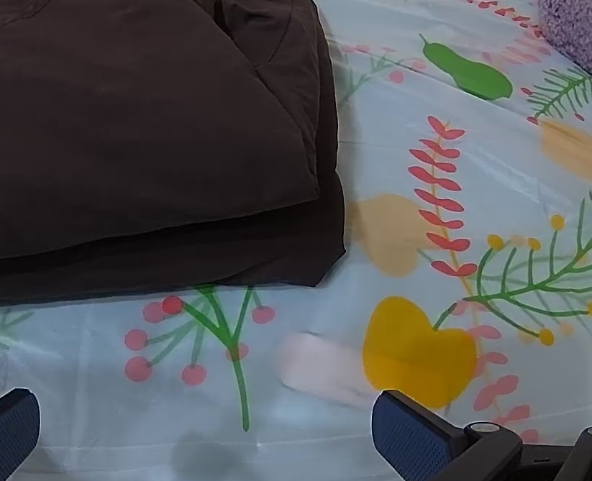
Q1. Which is at less depth: pixel 421,223 or pixel 588,368?
A1. pixel 588,368

Q2. Which sits further from the lens, pixel 375,57 or pixel 165,60?
A2. pixel 375,57

Q3. Say the depth of pixel 444,294. Report lengths in centimeters. Leave out the unit.
A3. 28.9

Q4. Is pixel 591,52 less than 60 centimeters out from the lens?
A4. Yes

Q5. What depth would a depth sensor at the camera report for pixel 270,139 in centimeters? Leave out the unit.
A5. 21.8

Q6. How far are pixel 375,57 and pixel 270,139 from each other in centimeters? Leave out the unit.
A6. 23.4

Q7. What's the 3D distance pixel 588,368 to pixel 591,52 in centimeters? Leave out the unit.
A7. 30.7

